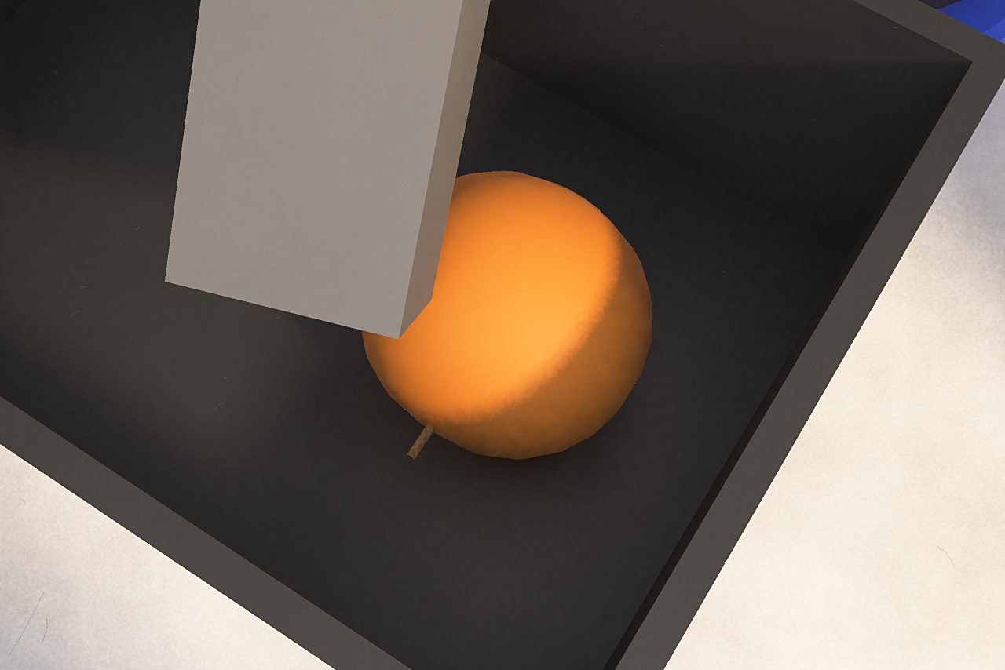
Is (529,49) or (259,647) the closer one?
(259,647)

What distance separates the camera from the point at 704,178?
1.361ft

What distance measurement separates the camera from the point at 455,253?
32.1 centimetres

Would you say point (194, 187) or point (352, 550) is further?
point (352, 550)

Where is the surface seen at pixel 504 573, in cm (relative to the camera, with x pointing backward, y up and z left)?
(-37.4, -7.0, -0.1)

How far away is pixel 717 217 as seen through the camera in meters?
0.410

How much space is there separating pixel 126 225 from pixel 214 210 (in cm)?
13.9

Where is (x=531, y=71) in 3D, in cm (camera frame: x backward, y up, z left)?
(-42.2, 8.8, -1.0)

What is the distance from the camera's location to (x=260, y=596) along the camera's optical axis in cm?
25.7

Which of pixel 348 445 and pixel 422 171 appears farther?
pixel 348 445

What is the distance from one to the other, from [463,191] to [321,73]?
70 mm

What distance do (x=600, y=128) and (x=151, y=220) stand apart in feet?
0.491

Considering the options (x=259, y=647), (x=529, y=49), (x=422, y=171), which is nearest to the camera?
(x=422, y=171)

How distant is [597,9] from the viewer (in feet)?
1.204

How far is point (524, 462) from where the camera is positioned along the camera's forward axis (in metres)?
0.385

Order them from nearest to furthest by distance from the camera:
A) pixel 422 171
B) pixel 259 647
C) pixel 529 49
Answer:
pixel 422 171 < pixel 259 647 < pixel 529 49

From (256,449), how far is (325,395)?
0.087ft

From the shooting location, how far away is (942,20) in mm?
299

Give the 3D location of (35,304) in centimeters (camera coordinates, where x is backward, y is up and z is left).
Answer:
(-40.3, 1.0, 14.8)

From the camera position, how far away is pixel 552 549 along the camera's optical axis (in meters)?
0.376

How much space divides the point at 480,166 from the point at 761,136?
0.308ft

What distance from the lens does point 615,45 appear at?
37.8cm

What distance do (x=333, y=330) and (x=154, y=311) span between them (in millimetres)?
57
